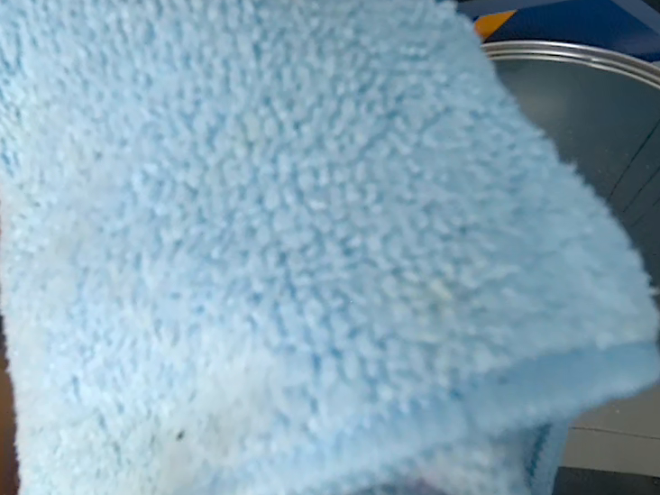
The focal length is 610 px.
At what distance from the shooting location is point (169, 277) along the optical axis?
0.223ft

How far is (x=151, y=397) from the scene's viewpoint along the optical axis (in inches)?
2.77

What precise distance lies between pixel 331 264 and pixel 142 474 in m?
0.04

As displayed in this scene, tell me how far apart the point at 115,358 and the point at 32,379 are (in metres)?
0.02

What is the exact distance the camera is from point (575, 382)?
2.35 inches

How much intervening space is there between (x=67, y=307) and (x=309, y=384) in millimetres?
36

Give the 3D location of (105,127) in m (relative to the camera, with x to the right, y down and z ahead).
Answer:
(-0.028, -0.014, 0.074)

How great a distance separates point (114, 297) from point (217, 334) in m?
0.02

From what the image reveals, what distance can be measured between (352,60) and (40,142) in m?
0.04

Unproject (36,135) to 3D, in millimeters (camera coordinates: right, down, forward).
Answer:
(-39, -14, 77)

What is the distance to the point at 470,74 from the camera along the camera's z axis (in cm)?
7.3

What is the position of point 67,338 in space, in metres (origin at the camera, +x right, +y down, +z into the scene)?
(-0.034, 0.011, 0.077)

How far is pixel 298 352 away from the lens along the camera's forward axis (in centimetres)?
6.1

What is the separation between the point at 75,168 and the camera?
7.5 centimetres

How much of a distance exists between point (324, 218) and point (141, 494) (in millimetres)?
39

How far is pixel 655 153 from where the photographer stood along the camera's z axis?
15.75 inches

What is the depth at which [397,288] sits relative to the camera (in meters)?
0.06

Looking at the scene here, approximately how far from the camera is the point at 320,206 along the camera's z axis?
0.209ft
